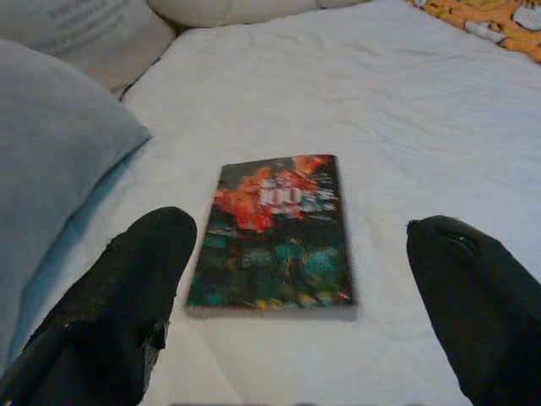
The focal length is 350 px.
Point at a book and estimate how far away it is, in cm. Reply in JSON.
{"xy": [275, 254], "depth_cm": 31.8}
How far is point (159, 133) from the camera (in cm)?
56.3
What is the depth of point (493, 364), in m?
0.066
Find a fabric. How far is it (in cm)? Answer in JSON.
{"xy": [510, 23], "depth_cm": 70.5}
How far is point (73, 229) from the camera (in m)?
0.398
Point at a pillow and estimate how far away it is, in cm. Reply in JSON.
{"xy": [66, 130], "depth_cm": 38.1}
